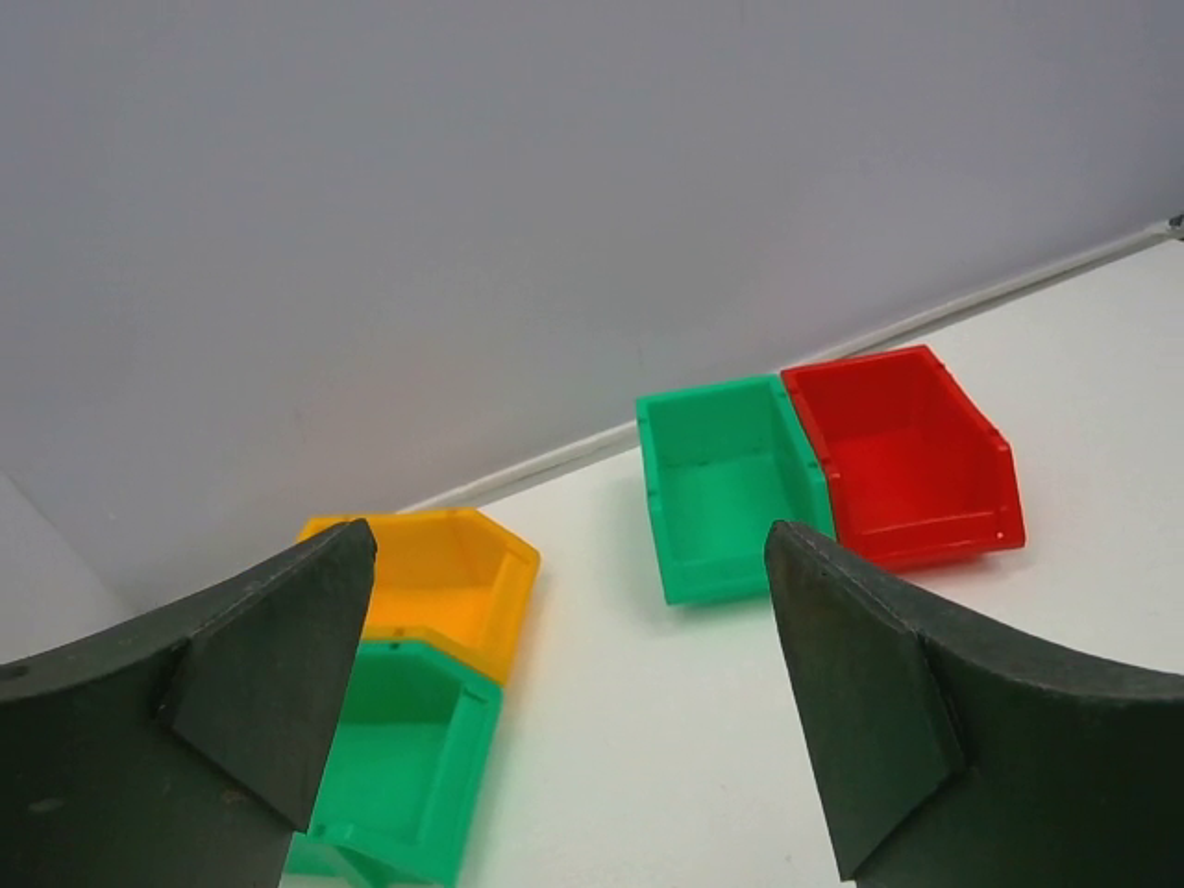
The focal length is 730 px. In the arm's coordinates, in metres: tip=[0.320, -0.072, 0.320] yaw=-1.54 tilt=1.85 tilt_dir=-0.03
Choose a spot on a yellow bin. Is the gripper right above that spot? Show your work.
Yellow bin: at (454, 574)
Going straight down, the gripper lands: below the image
Error right in the image ≈ -0.170 m
Error up in the image ≈ 0.302 m
Image right, in the arm's axes = (cos(yaw), sin(yaw)) = (cos(-1.54), sin(-1.54)) = (0.031, -1.000)
Image up, in the arm's axes = (-sin(yaw), cos(yaw)) = (1.000, 0.031)
Move = error right × image right + error up × image up = -0.170 × (0.031, -1.000) + 0.302 × (1.000, 0.031) = (0.297, 0.179) m
Goal = tip + move = (0.320, -0.072) + (0.297, 0.179) = (0.617, 0.107) m
Length of the move = √(0.297² + 0.179²) = 0.347 m
Lined up (within 0.02 m)? 0.347 ≥ 0.02, so no
